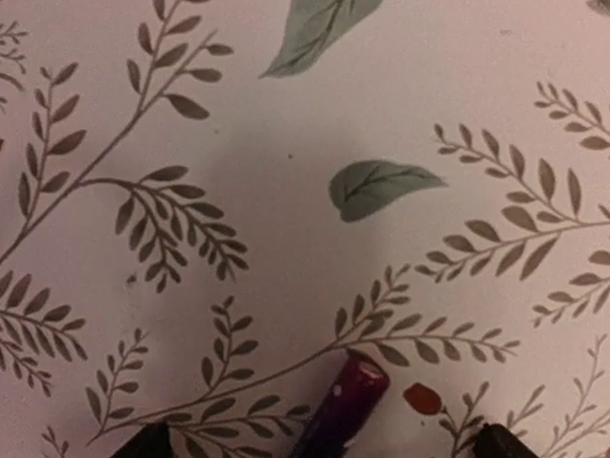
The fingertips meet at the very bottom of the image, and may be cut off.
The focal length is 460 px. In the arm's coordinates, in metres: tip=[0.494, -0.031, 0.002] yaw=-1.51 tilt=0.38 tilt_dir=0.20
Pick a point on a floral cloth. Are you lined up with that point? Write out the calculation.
Floral cloth: pixel (458, 67)
Where the gripper would land: (323, 450)
Gap right in the image ≈ 0.028 m
Gap up in the image ≈ 0.084 m
Image right, in the arm's axes = (cos(yaw), sin(yaw)) = (cos(-1.51), sin(-1.51)) = (0.061, -0.998)
Image up, in the arm's axes = (-sin(yaw), cos(yaw)) = (0.998, 0.061)
Move = gap right * image right + gap up * image up = 0.028 * (0.061, -0.998) + 0.084 * (0.998, 0.061) = (0.086, -0.023) m
Goal = tip + move = (0.494, -0.031) + (0.086, -0.023) = (0.580, -0.054) m
Length of the move = sqrt(0.086^2 + (-0.023)^2) = 0.089 m
Lined up (within 0.02 m)? 0.089 >= 0.02, so no
